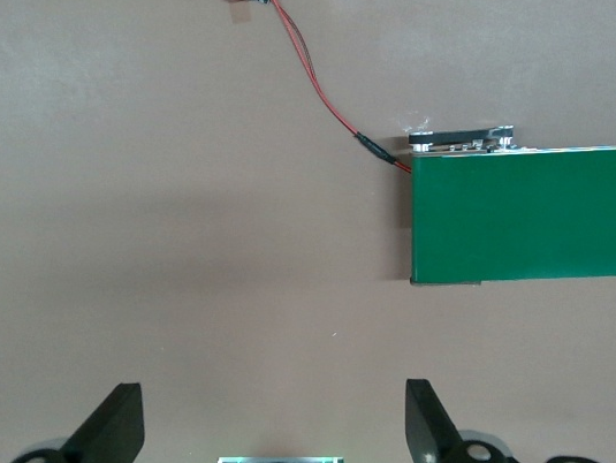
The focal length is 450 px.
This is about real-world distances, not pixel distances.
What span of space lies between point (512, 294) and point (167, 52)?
1.787ft

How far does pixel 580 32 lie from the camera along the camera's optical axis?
1.676 ft

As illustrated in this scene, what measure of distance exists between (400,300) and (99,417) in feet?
1.713

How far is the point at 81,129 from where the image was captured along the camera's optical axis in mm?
566

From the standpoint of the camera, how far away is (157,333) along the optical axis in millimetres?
642

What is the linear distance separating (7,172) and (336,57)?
0.457 m

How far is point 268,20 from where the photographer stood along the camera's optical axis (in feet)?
1.711

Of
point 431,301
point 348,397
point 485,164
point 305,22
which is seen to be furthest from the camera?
point 348,397

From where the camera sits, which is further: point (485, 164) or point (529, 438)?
point (529, 438)

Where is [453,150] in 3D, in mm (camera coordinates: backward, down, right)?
(-496, -91, 162)

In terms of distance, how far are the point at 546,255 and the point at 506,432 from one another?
12.31 inches

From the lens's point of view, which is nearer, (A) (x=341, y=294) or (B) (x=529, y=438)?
(A) (x=341, y=294)

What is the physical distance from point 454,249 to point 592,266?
157mm

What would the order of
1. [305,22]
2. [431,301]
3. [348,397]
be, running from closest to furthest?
1. [305,22]
2. [431,301]
3. [348,397]

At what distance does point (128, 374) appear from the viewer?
0.663 m

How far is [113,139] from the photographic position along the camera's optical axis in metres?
0.568

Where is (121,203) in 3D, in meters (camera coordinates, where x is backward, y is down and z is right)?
(-0.591, -0.038, -0.249)

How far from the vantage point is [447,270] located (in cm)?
52.0

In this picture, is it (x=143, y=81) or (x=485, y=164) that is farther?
(x=143, y=81)

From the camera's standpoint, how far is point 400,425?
66.7 cm

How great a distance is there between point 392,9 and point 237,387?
54.9 cm

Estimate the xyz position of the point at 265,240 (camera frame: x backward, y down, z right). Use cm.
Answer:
(-59.7, 1.1, -5.7)

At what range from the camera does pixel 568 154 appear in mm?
481
